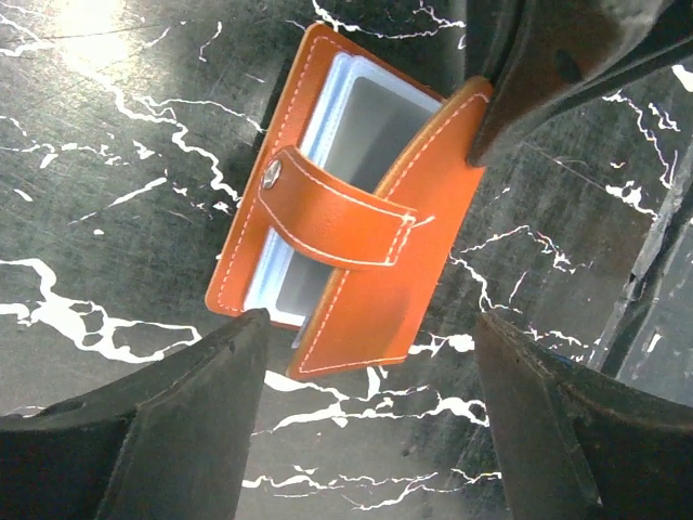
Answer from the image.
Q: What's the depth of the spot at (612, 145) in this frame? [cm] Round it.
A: About 22 centimeters
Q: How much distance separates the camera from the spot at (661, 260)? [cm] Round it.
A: About 26 centimeters
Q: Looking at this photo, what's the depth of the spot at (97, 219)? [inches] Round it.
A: About 6 inches
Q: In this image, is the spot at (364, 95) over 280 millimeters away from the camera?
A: No
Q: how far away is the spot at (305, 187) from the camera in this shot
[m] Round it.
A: About 0.12 meters
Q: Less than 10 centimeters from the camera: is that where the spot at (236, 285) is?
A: No
